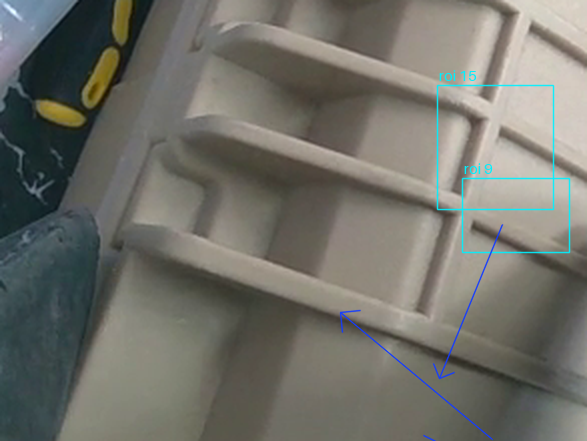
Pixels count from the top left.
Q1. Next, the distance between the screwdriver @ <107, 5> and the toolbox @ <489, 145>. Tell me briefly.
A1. About 8.2 in.

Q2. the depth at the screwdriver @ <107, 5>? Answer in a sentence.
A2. I'd say 12.1 in.

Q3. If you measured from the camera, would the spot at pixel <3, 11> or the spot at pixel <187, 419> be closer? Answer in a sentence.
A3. That's the spot at pixel <187, 419>.

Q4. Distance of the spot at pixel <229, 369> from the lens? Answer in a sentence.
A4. That's 5.8 in.

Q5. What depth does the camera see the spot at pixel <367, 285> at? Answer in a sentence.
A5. It's roughly 5.3 in from the lens.

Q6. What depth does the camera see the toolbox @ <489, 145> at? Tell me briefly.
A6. 5.3 in, roughly.

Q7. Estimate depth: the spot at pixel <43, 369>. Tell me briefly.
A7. Estimated at 5.1 in.

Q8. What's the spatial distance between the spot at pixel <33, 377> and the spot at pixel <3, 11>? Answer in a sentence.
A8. That's roughly 6.9 in.

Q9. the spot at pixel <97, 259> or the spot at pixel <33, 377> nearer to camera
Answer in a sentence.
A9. The closer one is the spot at pixel <33, 377>.

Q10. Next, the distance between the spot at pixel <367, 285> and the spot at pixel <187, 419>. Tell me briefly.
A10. About 1.5 in.

